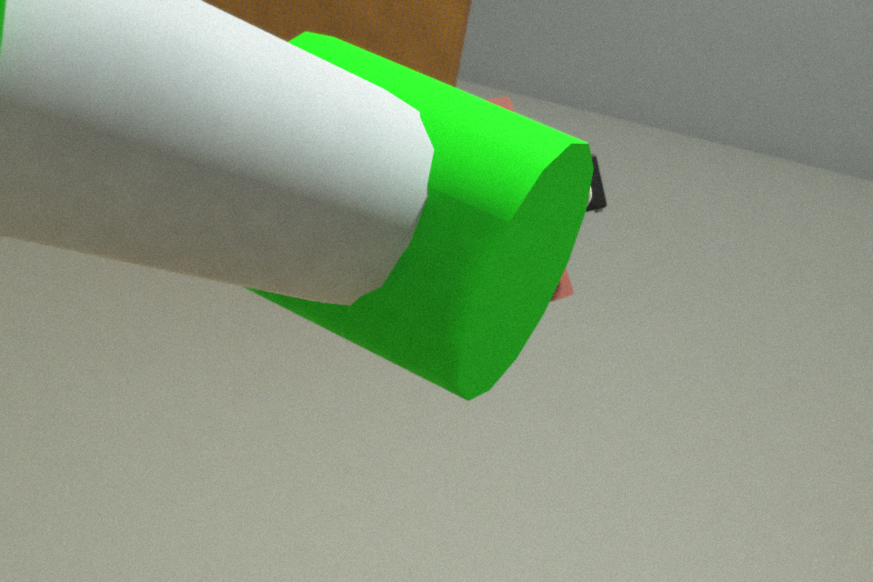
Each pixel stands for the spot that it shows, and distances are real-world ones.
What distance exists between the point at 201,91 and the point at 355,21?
6.249ft

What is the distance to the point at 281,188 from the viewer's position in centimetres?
28.9

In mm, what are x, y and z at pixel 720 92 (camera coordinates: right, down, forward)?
(669, -468, 2904)

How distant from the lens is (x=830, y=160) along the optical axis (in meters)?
2.945

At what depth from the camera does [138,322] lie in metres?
2.151

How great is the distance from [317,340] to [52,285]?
0.482 metres

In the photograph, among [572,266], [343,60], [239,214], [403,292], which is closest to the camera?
[239,214]

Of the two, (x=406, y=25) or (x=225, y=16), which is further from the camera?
(x=406, y=25)

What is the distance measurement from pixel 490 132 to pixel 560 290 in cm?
28.5

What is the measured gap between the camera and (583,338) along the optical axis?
7.569 feet

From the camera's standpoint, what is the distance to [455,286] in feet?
1.096

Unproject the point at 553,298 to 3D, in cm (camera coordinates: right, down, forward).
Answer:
(5.9, 0.4, 62.2)

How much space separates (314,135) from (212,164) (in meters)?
0.034

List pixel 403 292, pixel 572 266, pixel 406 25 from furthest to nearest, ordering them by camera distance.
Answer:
pixel 572 266
pixel 406 25
pixel 403 292

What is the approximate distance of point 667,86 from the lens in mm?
2925

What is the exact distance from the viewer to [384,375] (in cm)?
214.2

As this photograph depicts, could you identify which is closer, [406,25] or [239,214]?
[239,214]

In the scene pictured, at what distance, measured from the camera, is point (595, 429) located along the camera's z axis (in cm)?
211.6

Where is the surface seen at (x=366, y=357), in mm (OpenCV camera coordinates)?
(-124, 117, 2170)

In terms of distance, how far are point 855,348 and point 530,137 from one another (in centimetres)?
221.7

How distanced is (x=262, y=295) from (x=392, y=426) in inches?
65.74

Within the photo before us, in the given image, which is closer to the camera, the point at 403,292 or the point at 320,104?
the point at 320,104

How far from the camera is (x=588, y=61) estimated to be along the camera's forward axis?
2.930 meters
